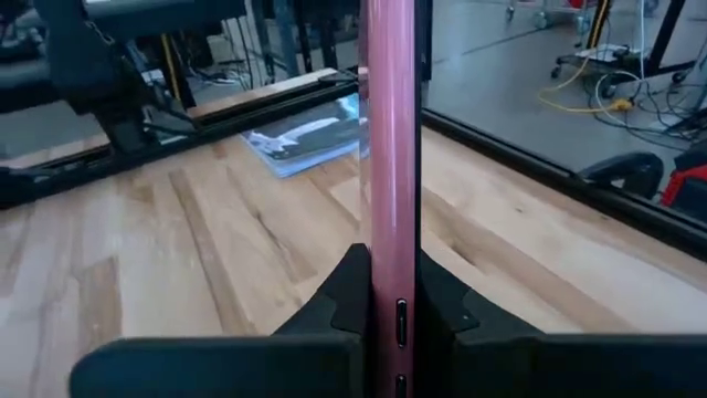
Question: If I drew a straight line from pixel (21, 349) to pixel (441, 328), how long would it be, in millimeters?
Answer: About 358 mm.

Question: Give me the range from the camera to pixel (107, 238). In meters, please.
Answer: About 0.380 m.

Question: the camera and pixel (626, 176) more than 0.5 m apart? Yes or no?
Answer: No.

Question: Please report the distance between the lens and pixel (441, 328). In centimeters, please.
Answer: About 6.3 cm.

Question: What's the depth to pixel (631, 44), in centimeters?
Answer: About 289.8 cm.

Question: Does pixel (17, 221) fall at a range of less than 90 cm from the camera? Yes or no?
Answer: Yes.

